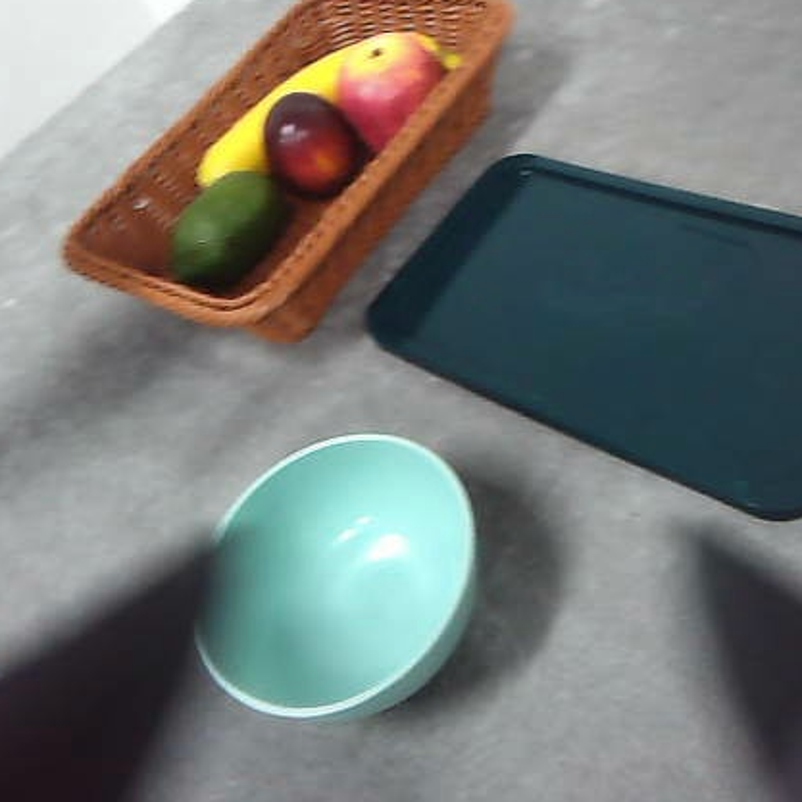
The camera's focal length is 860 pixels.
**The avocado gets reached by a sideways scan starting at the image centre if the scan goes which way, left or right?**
Left

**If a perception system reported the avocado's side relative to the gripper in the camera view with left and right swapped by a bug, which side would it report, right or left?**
Right

